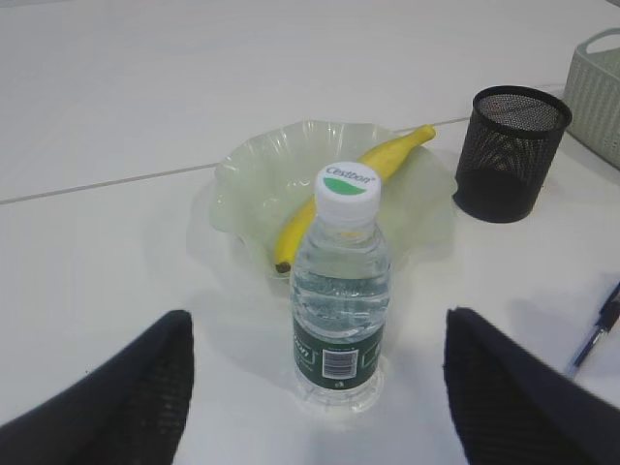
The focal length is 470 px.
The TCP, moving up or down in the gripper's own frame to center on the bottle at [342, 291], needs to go 0.055 metres down.
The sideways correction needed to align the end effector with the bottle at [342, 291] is 0.014 metres right.
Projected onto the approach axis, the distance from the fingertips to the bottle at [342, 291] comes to 0.120 metres.
